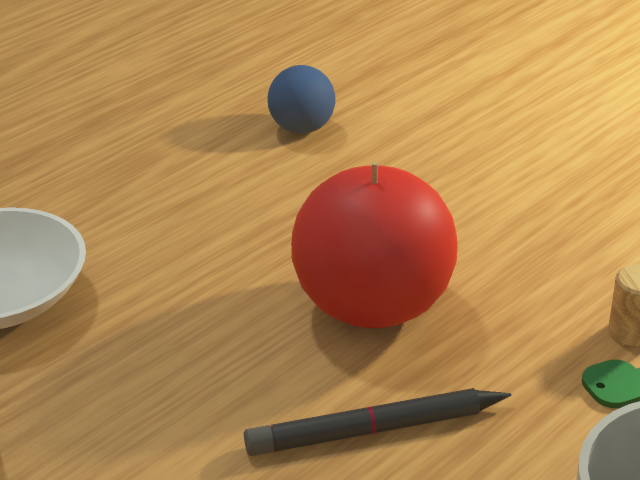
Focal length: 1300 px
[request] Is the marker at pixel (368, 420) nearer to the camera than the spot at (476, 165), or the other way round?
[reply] The marker at pixel (368, 420)
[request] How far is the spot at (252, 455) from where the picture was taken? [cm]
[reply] Around 55.2 cm
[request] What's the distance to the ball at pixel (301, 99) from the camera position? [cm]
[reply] Around 74.1 cm
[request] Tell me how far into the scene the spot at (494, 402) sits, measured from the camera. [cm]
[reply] Around 57.1 cm
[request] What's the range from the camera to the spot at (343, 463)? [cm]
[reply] Around 55.1 cm
